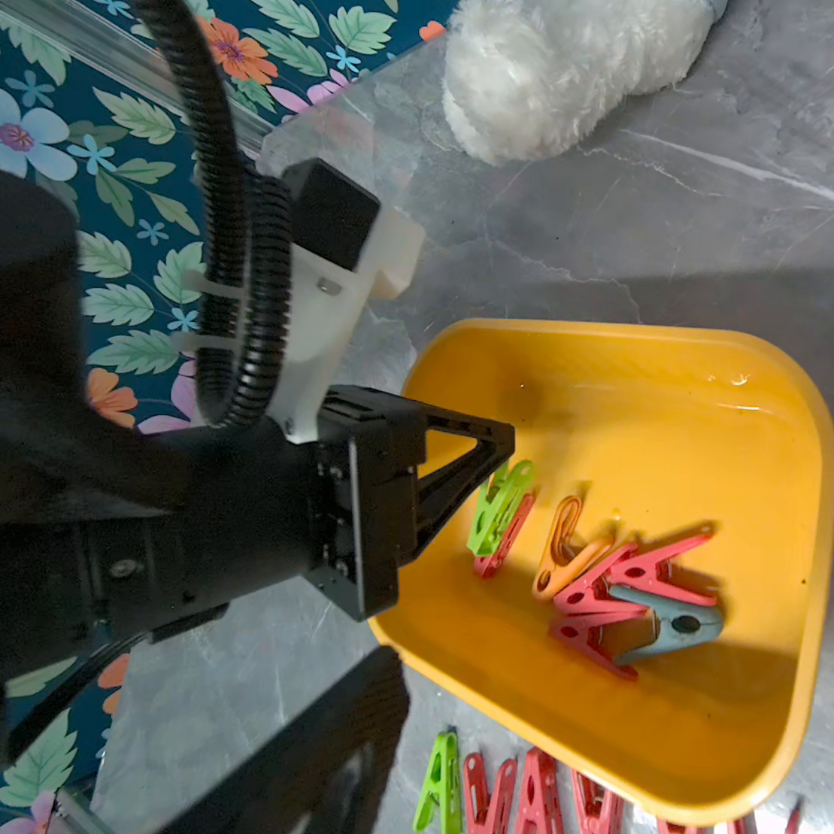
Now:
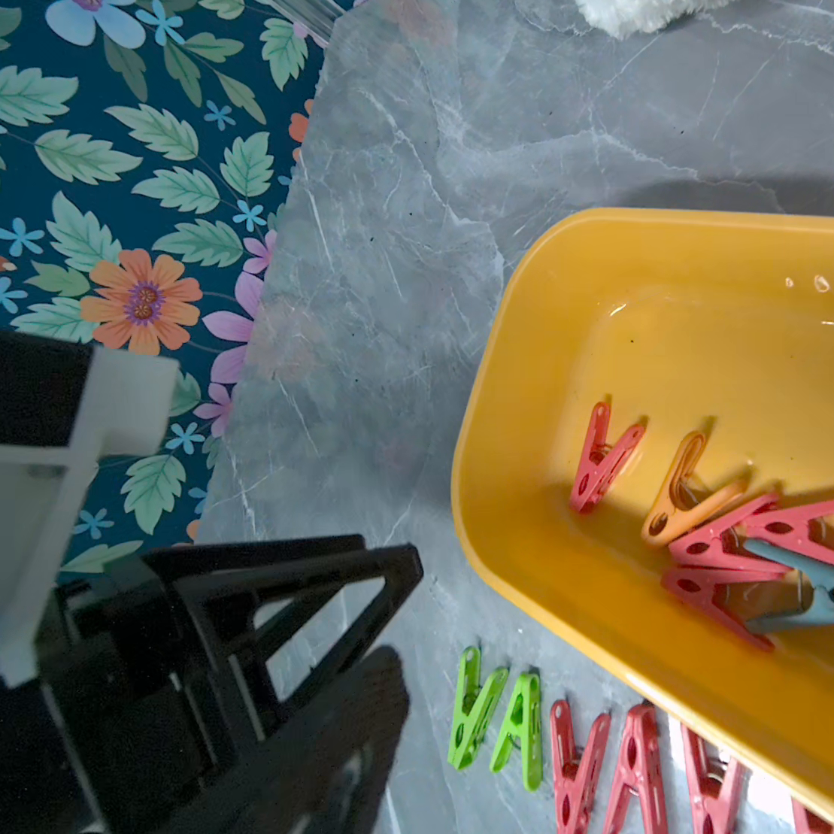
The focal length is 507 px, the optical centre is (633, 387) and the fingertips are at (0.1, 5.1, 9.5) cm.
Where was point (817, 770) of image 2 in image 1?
[664, 779]
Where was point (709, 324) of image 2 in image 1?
[580, 402]
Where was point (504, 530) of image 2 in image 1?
[417, 606]
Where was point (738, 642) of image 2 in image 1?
[608, 676]
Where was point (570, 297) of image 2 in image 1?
[463, 389]
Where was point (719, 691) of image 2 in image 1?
[587, 724]
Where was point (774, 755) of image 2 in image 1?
[628, 773]
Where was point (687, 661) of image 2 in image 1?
[564, 701]
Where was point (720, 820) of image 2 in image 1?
out of view
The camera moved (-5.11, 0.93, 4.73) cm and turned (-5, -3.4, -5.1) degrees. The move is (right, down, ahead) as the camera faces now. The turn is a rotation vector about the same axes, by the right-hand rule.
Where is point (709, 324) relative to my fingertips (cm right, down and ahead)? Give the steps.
Match in image 1: (580, 402)
Lens distortion: small
Without the rotation = (580, 402) rotated by (5, 3.4, 5.1) degrees = (611, 354)
Parallax in x = 611 - 709 = -98 px
Pixels from centre = 611 - 633 = -22 px
Depth = (focal length * move right - pixels from centre * move ahead) / parallax = (507 * (-5.11) - (-22) * 4.73) / (-98) = (-2590.77 - (-104.06)) / (-98) = -2486.71 / (-98) = 25.4 cm
Right of the camera ~ 3.8 cm
Down from the camera ~ -2.9 cm
From the fingertips = (right, down, depth) - fingertips = (3.8, -2.9, 25.4) - (0.1, 5.1, 9.5) = (3.7, -8.0, 15.9) cm
If I closed now, would that point be between the fingertips? no
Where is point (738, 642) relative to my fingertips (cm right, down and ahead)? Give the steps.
Match in image 1: (608, 676)
Lens distortion: small
Without the rotation = (608, 676) rotated by (5, 3.4, 5.1) degrees = (616, 618)
Parallax in x = 616 - 738 = -122 px
Pixels from centre = 616 - 633 = -17 px
Depth = (focal length * move right - pixels from centre * move ahead) / parallax = (507 * (-5.11) - (-17) * 4.73) / (-122) = (-2590.77 - (-80.41)) / (-122) = -2510.36 / (-122) = 20.6 cm
Right of the camera ~ 4.3 cm
Down from the camera ~ 9.7 cm
From the fingertips = (right, down, depth) - fingertips = (4.3, 9.7, 20.6) - (0.1, 5.1, 9.5) = (4.2, 4.6, 11.1) cm
If I closed now, would that point be between the fingertips? no
